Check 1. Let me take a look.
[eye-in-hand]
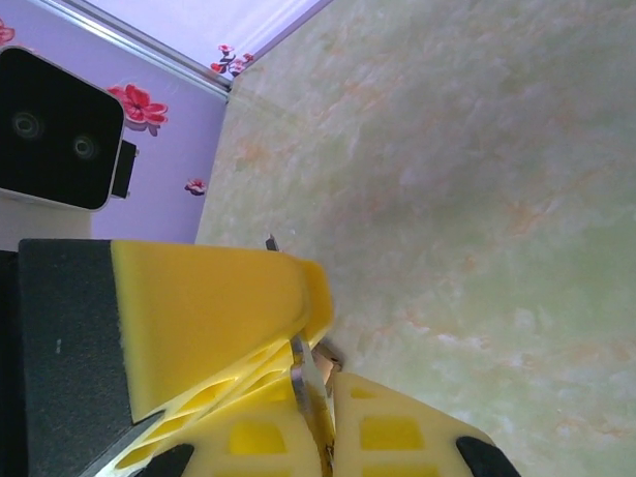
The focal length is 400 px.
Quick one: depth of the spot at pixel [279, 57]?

Close to 661 mm.

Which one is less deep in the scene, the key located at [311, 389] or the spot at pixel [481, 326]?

the key located at [311, 389]

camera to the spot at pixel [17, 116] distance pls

The depth is 112 mm.

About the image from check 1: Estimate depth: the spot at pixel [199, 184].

Its depth is about 846 mm.

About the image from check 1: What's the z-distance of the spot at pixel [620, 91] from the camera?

I'd say 251 mm.

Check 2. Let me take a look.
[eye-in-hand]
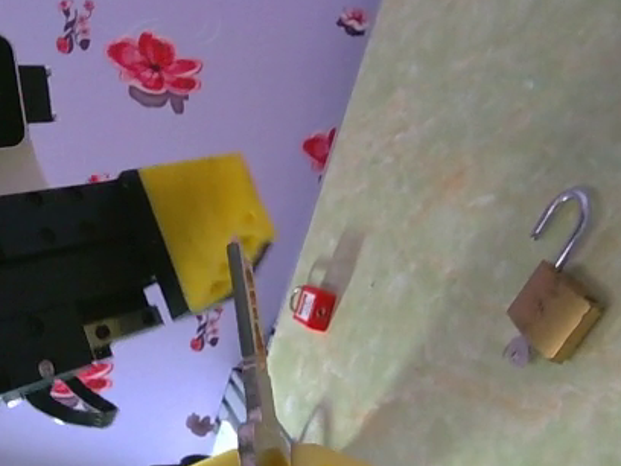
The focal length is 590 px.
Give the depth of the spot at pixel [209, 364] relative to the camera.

797 mm, roughly.

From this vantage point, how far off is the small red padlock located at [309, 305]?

Maybe 606 mm.

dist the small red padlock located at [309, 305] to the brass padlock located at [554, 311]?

Somewhere around 305 mm.

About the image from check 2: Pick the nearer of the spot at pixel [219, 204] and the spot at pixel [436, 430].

The spot at pixel [219, 204], by the look of it.

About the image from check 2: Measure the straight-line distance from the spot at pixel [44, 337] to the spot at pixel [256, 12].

They're about 654 mm apart.

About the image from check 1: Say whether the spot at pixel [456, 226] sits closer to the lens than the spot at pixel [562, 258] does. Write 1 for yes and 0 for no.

0

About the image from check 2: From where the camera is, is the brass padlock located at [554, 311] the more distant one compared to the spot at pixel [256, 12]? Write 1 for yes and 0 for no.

0

